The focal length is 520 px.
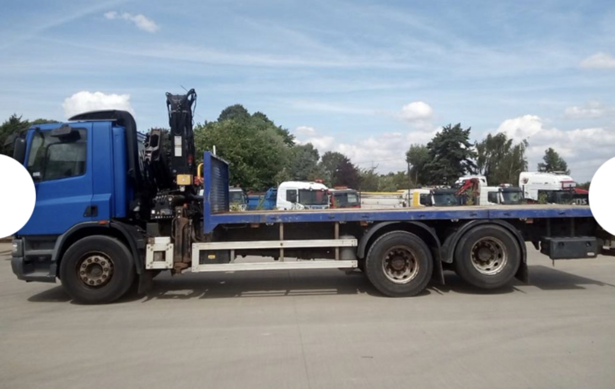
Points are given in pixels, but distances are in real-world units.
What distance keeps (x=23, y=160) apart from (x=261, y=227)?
4124mm

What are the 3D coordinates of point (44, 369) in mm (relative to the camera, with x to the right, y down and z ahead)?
(-2828, 1880, 5547)

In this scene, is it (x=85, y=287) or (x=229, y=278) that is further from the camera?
(x=229, y=278)

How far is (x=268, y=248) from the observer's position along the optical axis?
353 inches

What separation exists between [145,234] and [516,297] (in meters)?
6.44

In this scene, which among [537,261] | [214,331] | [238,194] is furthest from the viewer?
[238,194]

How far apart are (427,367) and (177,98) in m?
6.53

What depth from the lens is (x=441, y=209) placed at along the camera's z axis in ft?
30.0

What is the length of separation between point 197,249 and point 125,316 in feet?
5.20

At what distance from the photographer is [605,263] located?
1248 cm

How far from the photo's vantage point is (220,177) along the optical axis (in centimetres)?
971

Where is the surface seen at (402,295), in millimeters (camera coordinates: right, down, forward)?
(1623, 1727, 8812)

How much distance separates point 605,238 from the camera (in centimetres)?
943

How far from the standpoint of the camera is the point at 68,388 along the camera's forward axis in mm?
4992

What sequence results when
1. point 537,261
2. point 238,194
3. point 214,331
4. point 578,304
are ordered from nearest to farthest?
point 214,331
point 578,304
point 537,261
point 238,194

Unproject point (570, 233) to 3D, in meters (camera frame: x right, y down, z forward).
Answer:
(4.82, 0.71, 9.45)

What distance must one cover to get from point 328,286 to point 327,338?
3.49 m

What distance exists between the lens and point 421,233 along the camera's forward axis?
29.9ft

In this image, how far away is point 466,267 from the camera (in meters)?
8.85

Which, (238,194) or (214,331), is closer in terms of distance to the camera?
(214,331)

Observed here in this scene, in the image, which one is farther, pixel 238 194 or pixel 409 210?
pixel 238 194

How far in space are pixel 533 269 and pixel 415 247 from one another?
448 centimetres

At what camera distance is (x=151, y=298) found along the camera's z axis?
9.21 m
